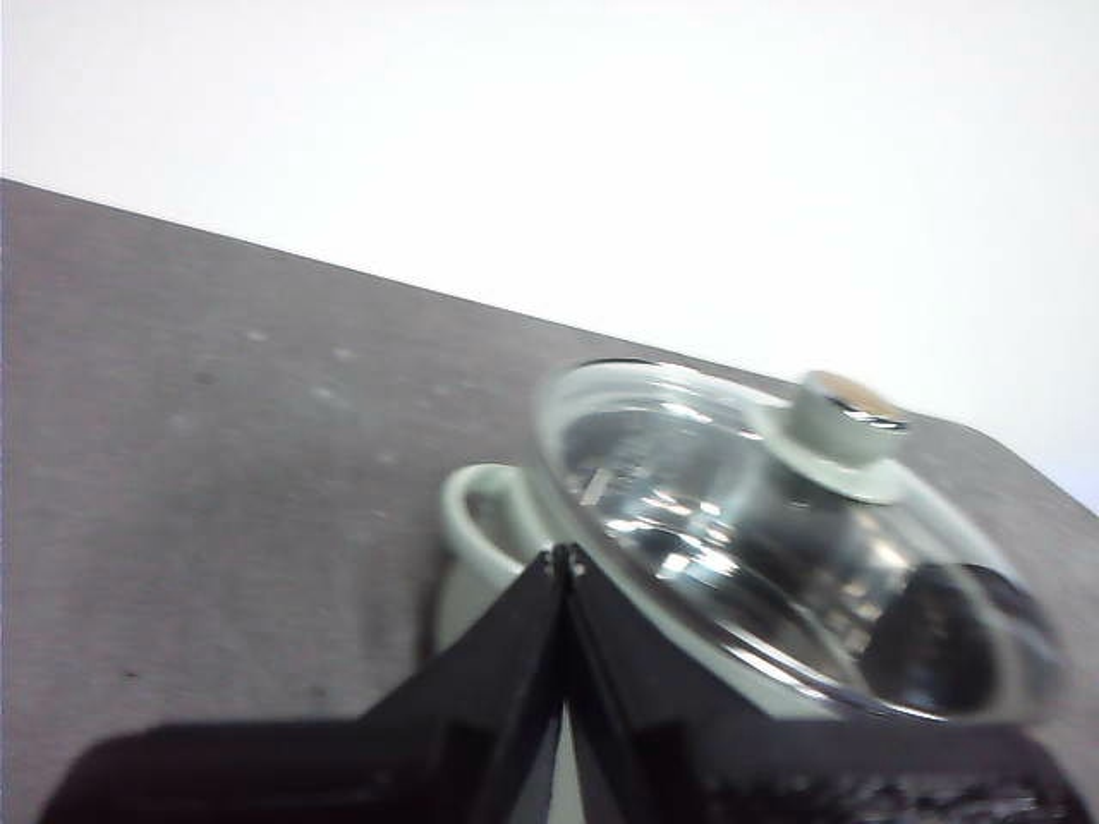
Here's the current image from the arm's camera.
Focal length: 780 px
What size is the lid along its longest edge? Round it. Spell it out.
Twenty-four centimetres.

